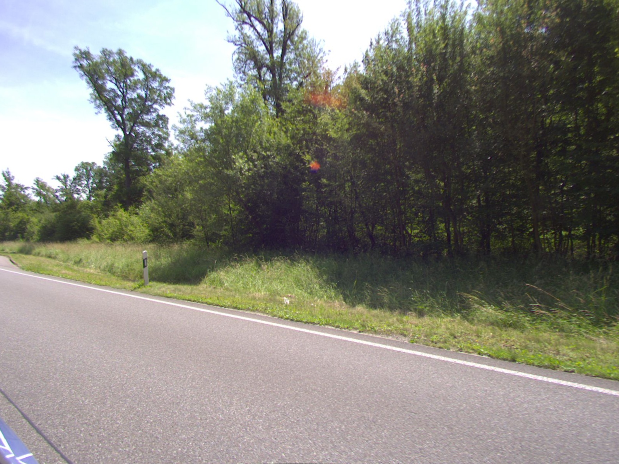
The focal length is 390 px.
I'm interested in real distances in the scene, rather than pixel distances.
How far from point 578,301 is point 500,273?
8.45ft

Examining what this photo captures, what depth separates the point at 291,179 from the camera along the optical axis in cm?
1611

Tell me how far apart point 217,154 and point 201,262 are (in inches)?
205

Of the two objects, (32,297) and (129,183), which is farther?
(129,183)

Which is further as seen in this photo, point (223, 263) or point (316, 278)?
point (223, 263)

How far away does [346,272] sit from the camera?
1150cm

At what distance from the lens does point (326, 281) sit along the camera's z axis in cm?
1119

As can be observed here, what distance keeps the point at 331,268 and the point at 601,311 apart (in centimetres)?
669

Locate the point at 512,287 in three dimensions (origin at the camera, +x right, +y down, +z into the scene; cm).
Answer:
(427, 113, 826)

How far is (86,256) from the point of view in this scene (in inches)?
989

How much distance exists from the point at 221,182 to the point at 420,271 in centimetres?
1147

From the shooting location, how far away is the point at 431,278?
9.53 m

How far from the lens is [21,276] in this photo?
15572 mm

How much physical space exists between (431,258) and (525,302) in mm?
3967

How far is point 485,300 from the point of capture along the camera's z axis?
771 centimetres

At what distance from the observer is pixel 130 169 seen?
58337mm

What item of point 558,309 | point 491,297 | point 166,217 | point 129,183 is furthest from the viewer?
point 129,183

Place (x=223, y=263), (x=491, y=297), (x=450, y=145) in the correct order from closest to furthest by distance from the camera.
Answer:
(x=491, y=297) < (x=450, y=145) < (x=223, y=263)

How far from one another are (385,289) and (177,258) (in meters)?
11.9

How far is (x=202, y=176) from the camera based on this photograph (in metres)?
18.9

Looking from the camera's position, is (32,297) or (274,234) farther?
(274,234)

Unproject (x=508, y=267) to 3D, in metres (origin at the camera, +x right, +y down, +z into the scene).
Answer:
(4.69, 0.82, 9.25)

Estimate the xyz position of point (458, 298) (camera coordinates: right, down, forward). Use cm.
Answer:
(309, 133, 809)
